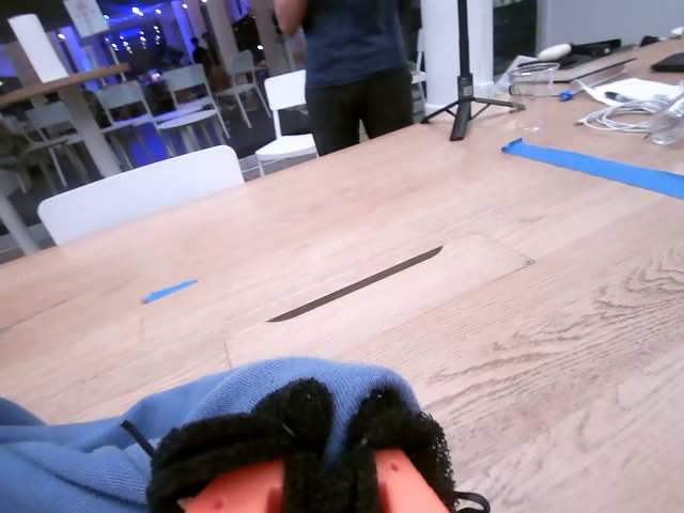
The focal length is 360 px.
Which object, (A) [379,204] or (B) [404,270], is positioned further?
(A) [379,204]

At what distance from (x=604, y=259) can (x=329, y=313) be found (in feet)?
0.894

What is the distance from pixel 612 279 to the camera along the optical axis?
12.90 inches

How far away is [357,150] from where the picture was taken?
0.903 meters

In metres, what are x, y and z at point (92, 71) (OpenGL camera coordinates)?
(-1.038, 0.873, -1.723)

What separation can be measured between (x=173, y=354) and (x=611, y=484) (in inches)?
13.86

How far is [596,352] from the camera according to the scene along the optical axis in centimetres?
26.7

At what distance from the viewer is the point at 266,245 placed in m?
0.544

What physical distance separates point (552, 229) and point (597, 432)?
261mm

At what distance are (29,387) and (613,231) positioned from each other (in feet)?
2.085

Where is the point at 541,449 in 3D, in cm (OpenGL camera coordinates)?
(13.8, -11.7, -21.9)

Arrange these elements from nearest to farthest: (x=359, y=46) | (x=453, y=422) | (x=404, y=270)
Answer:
(x=453, y=422) < (x=404, y=270) < (x=359, y=46)

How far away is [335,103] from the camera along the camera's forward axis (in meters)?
1.216

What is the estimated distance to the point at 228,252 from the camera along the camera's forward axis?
55.0 cm

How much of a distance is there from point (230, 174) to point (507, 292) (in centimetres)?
67.6

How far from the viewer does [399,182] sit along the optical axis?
64.4cm

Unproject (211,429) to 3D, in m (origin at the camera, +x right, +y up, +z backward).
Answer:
(-0.024, -0.041, -0.086)

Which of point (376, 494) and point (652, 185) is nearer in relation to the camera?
point (376, 494)

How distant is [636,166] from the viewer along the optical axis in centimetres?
49.8

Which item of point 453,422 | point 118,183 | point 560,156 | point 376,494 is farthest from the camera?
point 118,183

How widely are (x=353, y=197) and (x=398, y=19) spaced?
0.816 meters

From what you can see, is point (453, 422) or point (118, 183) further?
point (118, 183)

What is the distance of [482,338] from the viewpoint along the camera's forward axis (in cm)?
30.3
